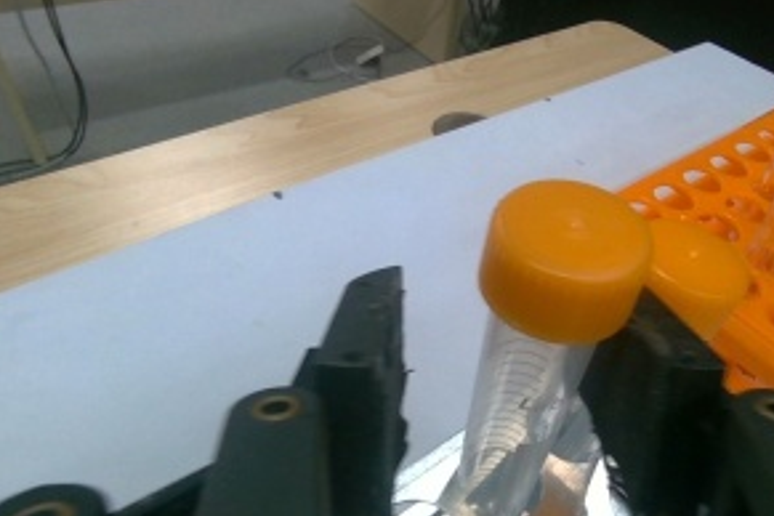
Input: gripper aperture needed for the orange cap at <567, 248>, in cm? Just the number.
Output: 2.2
